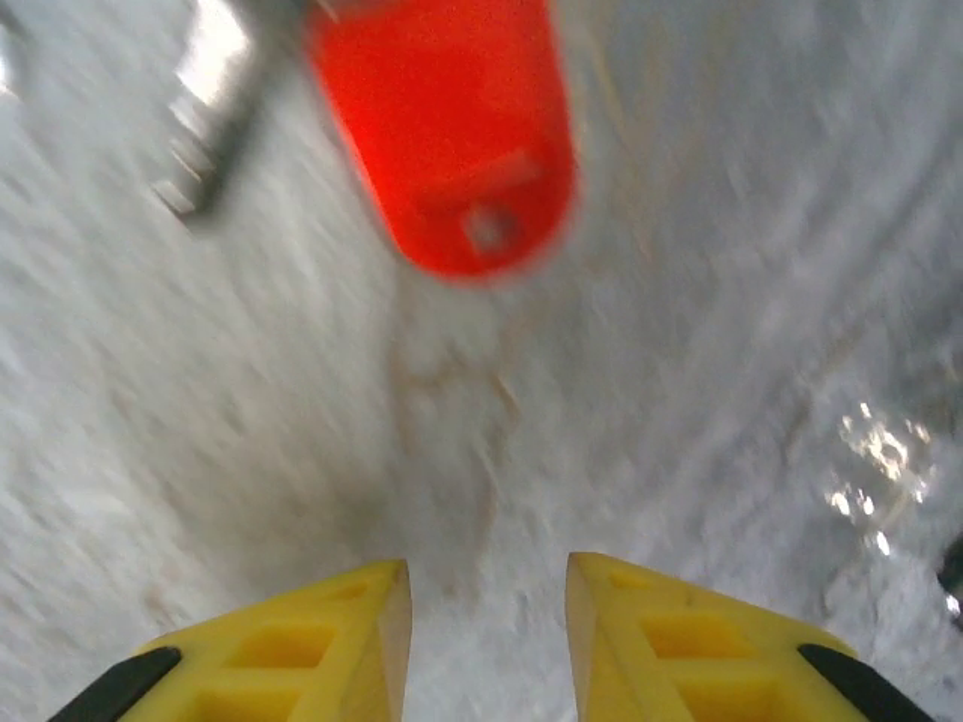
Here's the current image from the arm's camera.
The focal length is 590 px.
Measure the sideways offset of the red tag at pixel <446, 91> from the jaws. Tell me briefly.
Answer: Should be 0.5 cm to the left.
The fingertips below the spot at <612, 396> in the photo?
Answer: Yes.
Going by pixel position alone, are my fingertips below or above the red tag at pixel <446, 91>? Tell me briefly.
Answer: In the image, the fingertips are below the red tag at pixel <446, 91>.
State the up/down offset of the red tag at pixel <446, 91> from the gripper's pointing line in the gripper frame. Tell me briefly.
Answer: A correction of 7.1 cm up.
